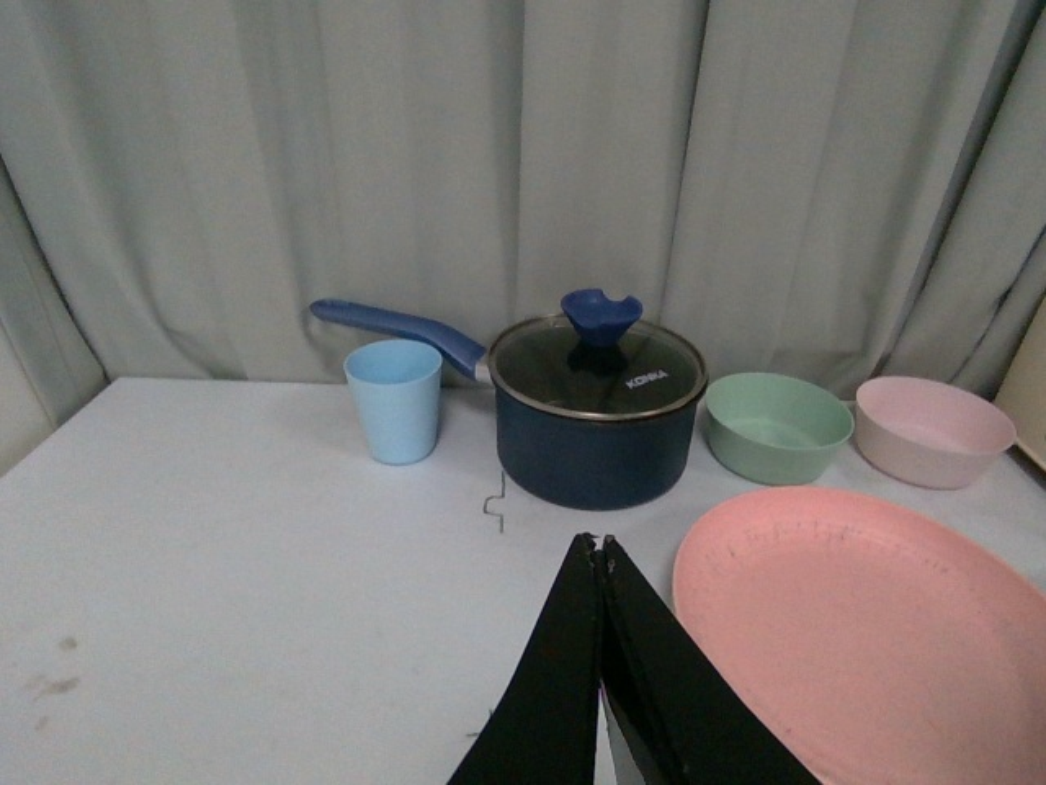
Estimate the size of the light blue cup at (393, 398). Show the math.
Actual size ≈ 10.3 cm
Edge pixels: (393, 340), (393, 463)
Size in pixels = 463 - 340 = 123 px
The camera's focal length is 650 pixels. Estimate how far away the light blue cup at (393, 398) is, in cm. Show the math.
Distance = focal length × actual size / size in pixels = 650 × 10.3 / 123 = 54.4 cm
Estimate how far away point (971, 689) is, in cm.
36.2
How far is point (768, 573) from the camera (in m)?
0.44
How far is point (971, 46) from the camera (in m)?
0.45
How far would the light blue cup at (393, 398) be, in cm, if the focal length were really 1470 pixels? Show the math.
Distance = focal length × actual size / size in pixels = 1470 × 10.3 / 123 = 123.1 cm
